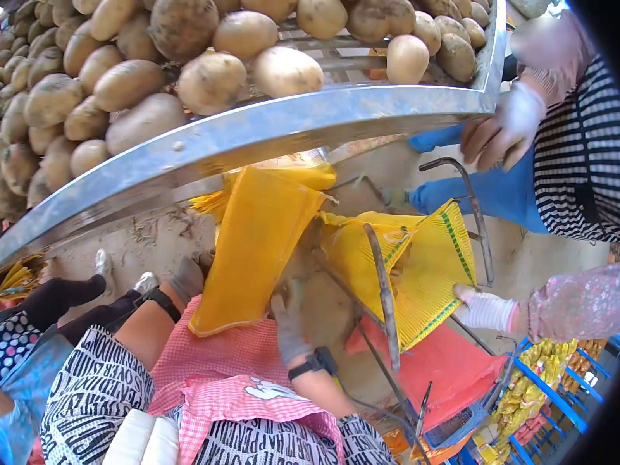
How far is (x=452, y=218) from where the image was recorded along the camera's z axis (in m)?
0.36

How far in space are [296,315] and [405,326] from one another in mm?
226

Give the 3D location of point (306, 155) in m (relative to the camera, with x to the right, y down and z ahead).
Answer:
(-0.008, -0.238, 0.714)

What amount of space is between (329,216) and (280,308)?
0.57 metres

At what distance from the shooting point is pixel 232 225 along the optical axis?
0.39 m

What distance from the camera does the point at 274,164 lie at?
23.63 inches

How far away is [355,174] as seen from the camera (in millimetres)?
990

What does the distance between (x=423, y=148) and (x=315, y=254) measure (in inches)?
26.23

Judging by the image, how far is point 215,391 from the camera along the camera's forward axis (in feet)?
0.74

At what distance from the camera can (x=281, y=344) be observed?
16.67 inches

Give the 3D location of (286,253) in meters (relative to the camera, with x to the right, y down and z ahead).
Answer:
(-0.046, 0.041, 0.472)

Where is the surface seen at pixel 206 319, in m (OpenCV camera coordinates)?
(-0.207, 0.179, 0.427)

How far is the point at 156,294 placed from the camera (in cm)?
35.0

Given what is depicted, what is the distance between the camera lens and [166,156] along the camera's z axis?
12.3 cm

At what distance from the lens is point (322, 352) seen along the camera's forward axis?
450 millimetres
